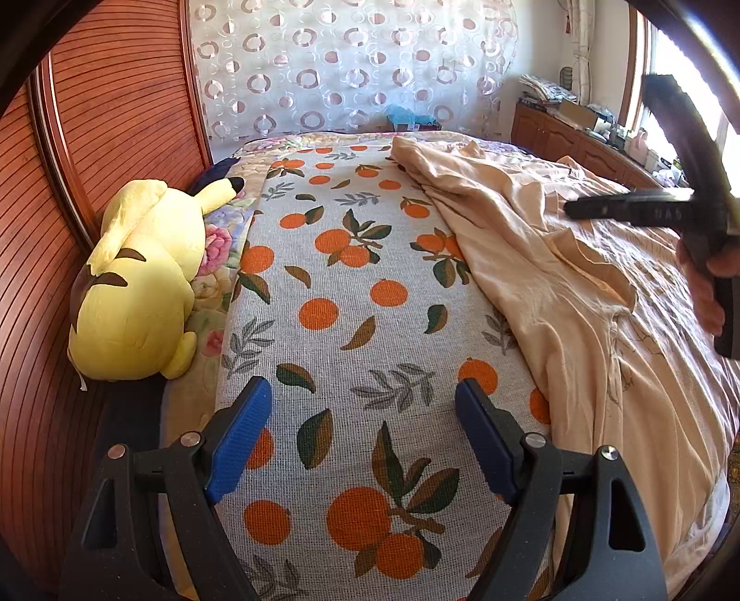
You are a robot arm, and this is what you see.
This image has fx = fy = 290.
Prompt: Give me the range from the camera to the orange-print mat at column 342, row 324. Use inches. A rough figure will do.
Response: Roughly 6 inches

Prompt: What's the z-distance of the pale peach garment at column 578, row 287 from the camera (inches)? A rough figure will do.
Response: Roughly 6 inches

Prompt: between the wooden cabinet at column 574, row 139 and the spot at pixel column 514, row 532 which is further from camera
Response: The wooden cabinet at column 574, row 139

Prompt: camera to the yellow plush toy at column 134, row 282 longer than camera to the spot at pixel column 378, row 364?
Response: Yes

